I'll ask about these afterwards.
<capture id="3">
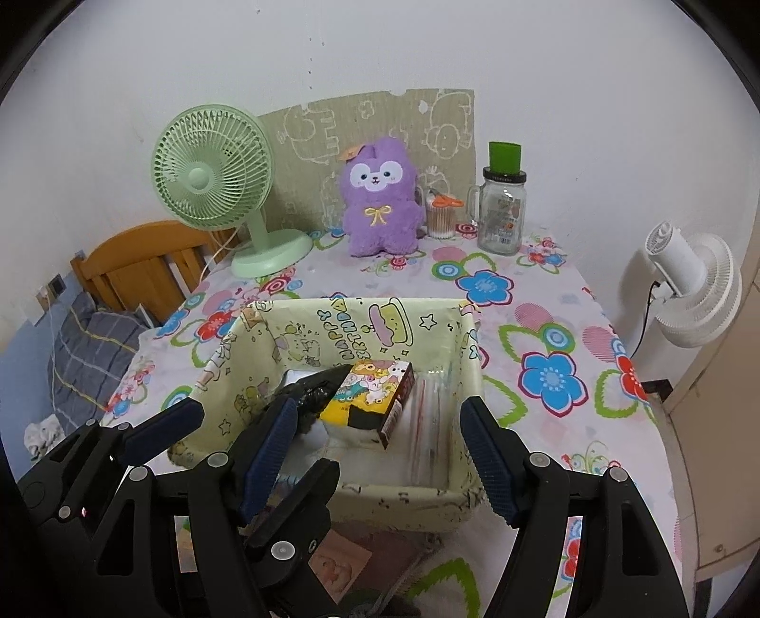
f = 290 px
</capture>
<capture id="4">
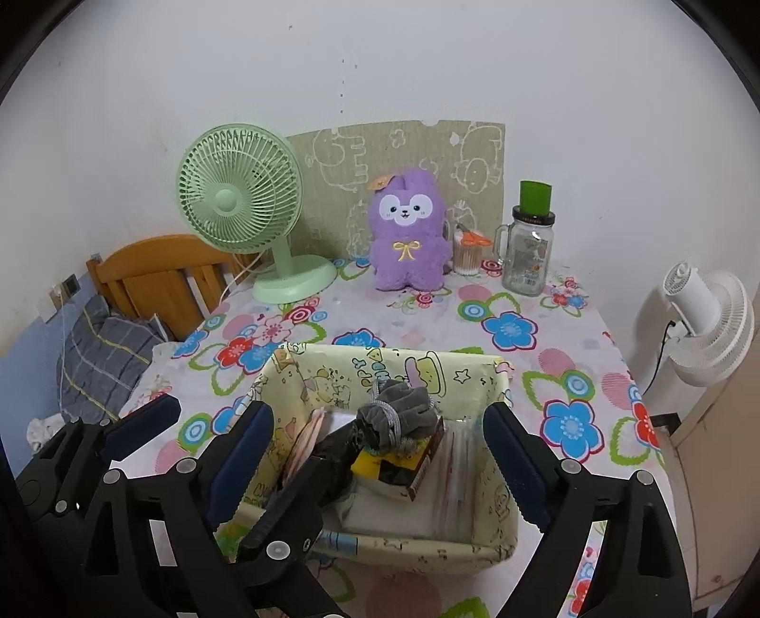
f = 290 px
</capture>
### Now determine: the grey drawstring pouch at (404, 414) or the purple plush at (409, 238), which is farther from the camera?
The purple plush

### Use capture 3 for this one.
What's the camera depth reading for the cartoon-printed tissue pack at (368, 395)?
214 millimeters

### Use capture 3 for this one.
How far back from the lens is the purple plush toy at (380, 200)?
448 millimeters

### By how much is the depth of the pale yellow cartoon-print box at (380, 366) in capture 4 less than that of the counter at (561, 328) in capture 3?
72 millimeters

